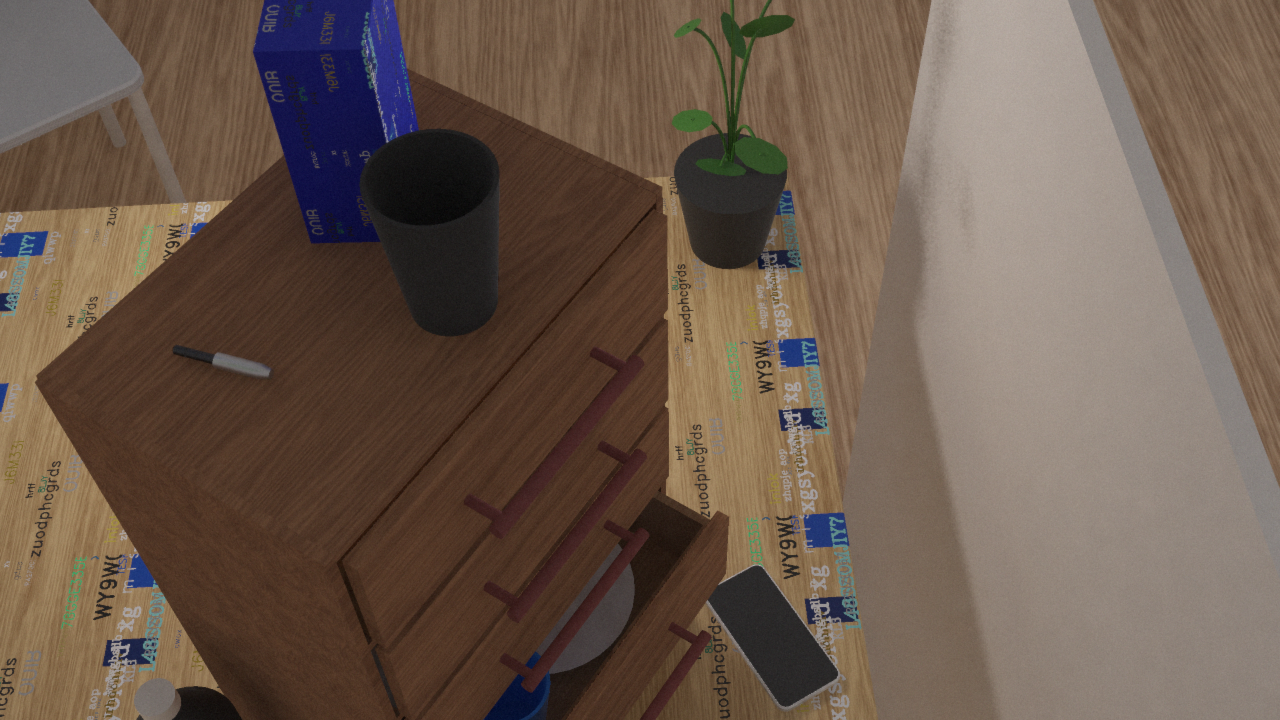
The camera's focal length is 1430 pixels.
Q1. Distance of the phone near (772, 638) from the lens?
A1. Depth: 1.40 m.

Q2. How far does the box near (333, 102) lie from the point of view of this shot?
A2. 0.86 m from the camera.

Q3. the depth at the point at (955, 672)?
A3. Close to 1.68 m.

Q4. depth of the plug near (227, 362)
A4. Looks like 0.89 m.

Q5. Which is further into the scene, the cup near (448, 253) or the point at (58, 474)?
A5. The point at (58, 474) is the farther one.

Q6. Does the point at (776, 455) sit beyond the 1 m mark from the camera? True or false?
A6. true

